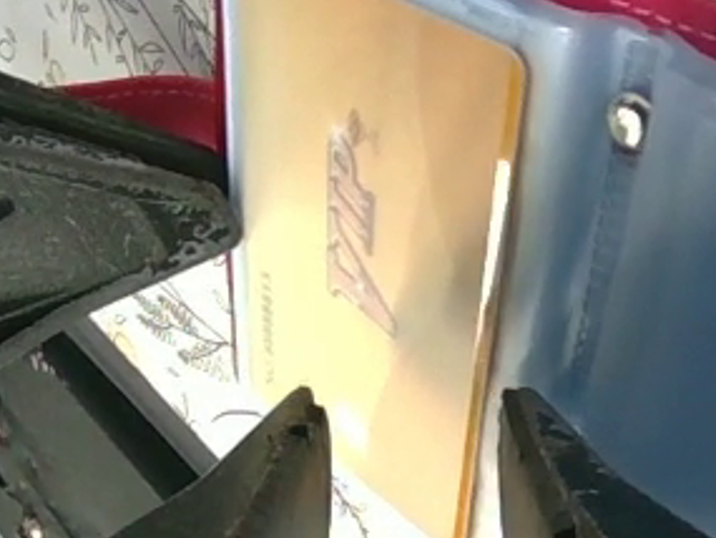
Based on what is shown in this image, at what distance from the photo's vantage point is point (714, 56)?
0.362ft

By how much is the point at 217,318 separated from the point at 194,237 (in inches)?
1.75

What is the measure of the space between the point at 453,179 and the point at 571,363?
0.028 m

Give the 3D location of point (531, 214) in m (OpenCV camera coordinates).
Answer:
(0.021, -0.007, 0.132)

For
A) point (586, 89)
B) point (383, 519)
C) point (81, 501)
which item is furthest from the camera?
point (81, 501)

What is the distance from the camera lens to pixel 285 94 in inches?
6.28

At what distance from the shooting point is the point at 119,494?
0.295 meters

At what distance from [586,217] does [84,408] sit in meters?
0.196

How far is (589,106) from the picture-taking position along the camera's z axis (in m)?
0.122

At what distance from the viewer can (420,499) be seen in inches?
6.78

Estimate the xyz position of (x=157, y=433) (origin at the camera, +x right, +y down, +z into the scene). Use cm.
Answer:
(-5.0, 4.1, 27.7)

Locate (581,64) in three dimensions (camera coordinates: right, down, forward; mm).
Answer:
(25, -23, 119)

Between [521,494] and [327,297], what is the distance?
67 mm

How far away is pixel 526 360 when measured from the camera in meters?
0.144

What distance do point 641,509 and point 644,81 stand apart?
0.154ft

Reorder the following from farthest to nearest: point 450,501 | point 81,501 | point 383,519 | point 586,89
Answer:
point 81,501
point 383,519
point 450,501
point 586,89

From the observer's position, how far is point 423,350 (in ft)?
0.516

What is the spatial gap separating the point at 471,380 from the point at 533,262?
0.076ft

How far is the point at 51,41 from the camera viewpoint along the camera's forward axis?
9.09 inches

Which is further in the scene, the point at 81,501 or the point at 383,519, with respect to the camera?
the point at 81,501

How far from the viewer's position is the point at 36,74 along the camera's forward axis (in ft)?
0.797

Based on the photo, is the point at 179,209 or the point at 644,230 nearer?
the point at 644,230

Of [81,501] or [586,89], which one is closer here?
[586,89]
